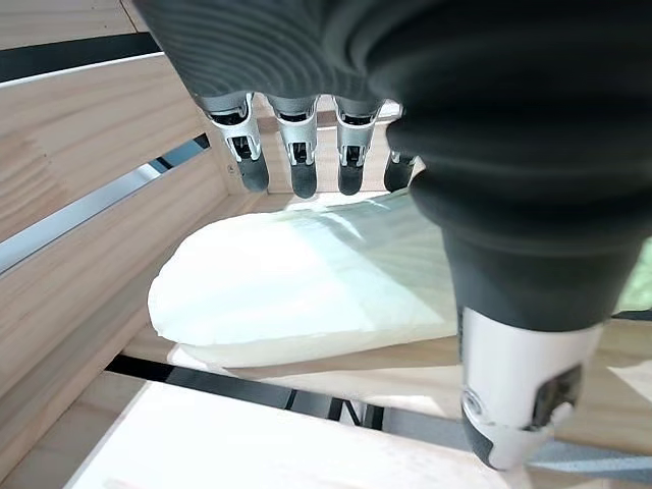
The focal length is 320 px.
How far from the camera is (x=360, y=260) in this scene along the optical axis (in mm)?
126

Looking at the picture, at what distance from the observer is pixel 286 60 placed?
6.6 cm

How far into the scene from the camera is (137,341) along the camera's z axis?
21.5 centimetres

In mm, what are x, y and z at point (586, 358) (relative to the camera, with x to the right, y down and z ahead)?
(54, 20, 69)

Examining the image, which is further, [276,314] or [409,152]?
[276,314]

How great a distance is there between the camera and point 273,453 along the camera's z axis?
5.51 inches

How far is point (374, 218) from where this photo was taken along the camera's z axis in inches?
5.17

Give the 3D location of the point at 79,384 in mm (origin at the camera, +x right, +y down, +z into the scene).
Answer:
(-147, 70, 186)

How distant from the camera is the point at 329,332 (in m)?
0.126

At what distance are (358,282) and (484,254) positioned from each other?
0.068m

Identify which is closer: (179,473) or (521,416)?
(521,416)

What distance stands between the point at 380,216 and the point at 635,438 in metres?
0.129

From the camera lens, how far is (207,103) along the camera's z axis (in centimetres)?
9.8

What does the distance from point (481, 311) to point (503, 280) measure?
0.011 m

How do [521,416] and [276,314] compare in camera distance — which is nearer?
[521,416]

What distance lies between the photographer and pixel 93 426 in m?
0.170

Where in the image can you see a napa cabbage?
(305, 280)
